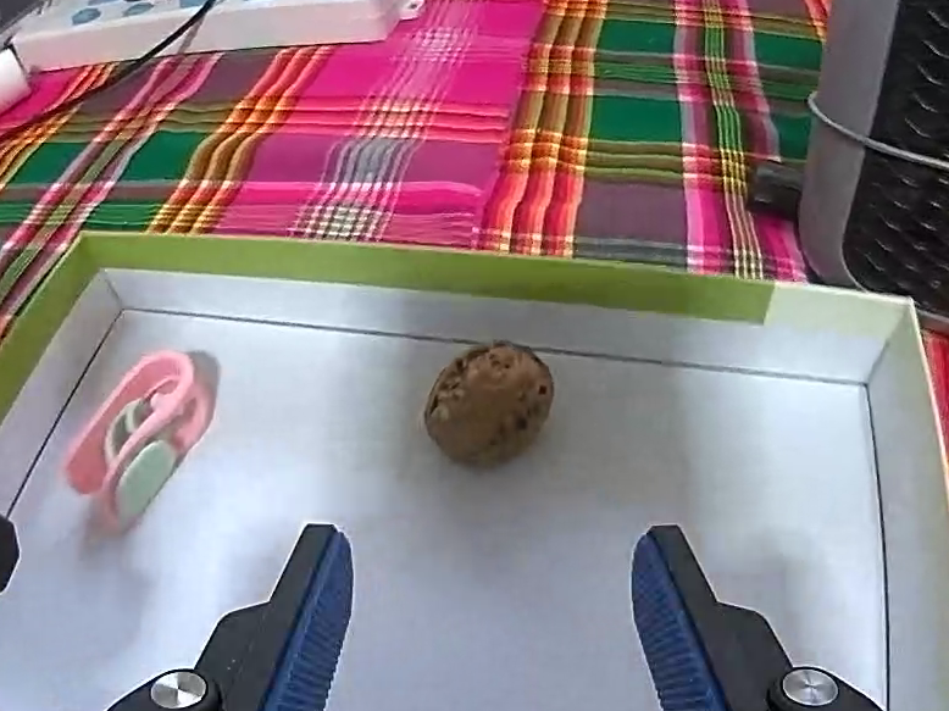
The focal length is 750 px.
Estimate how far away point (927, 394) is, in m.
0.150
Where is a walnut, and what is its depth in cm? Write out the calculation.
Location: (487, 410)
Edges: (460, 463), (518, 346)
Apparent size = √((518 − 460)² + (463 − 346)²) = 131 px
Actual size ≈ 3.0 cm
Distance from the camera = focal length × actual size / apparent size = 750 × 3.0 / 131 = 17.2 cm
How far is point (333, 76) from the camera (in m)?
0.327
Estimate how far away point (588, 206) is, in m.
0.248
